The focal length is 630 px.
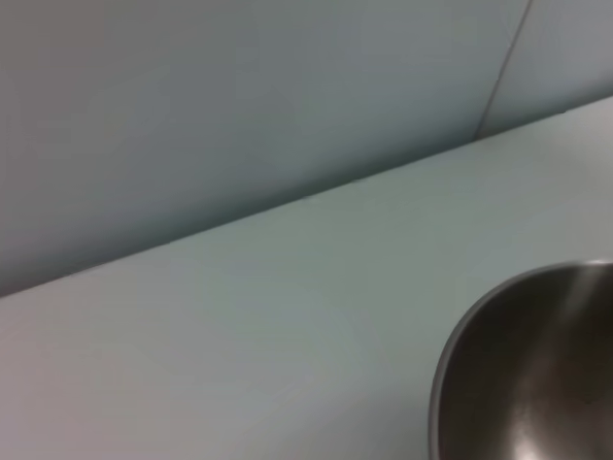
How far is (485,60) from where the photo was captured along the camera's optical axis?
45.6 centimetres

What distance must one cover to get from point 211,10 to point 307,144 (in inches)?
4.60

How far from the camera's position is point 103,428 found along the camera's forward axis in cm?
27.0

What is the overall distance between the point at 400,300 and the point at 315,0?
0.550 feet

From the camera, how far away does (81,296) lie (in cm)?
32.2

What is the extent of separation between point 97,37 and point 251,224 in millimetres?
145

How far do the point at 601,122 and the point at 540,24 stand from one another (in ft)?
0.416

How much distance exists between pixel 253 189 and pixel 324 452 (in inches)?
7.05

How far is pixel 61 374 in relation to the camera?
11.27 inches

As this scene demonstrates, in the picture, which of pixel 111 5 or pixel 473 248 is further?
pixel 473 248

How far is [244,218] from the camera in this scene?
0.386 m

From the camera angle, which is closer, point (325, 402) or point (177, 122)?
point (325, 402)

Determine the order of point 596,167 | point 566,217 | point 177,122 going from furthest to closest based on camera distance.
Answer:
point 596,167 → point 566,217 → point 177,122

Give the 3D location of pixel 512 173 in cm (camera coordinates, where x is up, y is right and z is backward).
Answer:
(4.1, 15.1, -46.6)

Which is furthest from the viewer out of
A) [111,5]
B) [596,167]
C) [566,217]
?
[596,167]

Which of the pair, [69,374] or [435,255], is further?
[435,255]

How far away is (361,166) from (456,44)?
0.102 m

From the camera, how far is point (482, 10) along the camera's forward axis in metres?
0.417

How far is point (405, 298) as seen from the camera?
35.3 cm

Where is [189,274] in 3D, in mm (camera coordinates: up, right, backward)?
(-25, -65, -344)

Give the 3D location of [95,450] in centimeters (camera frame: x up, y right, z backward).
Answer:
(-9.2, -8.8, -26.2)

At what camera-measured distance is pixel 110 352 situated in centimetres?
29.9

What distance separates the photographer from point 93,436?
0.266 meters
